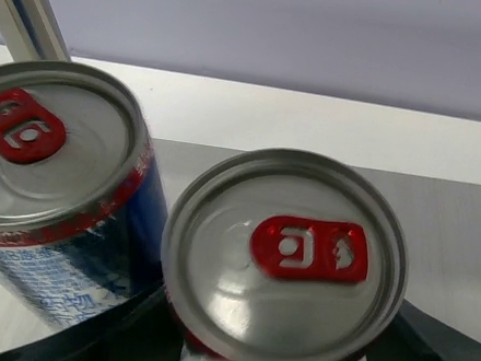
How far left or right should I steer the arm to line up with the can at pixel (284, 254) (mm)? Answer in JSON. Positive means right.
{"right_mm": 5}

